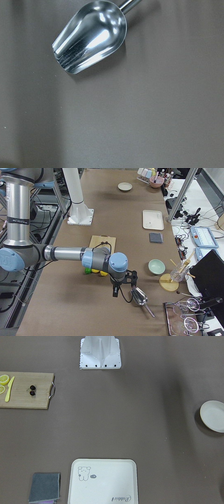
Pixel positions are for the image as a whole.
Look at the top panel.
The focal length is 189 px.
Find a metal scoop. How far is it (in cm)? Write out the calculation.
Location: (91, 36)
Edge pixels: (85, 5), (122, 43)
Apparent size = √((122 − 85)² + (43 − 5)²) = 53 px
Actual size ≈ 9.4 cm
Depth = focal length × actual size / apparent size = 189 × 9.4 / 53 = 33.5 cm
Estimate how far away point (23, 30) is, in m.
0.372
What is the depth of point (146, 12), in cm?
36.8
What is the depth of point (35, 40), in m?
0.372
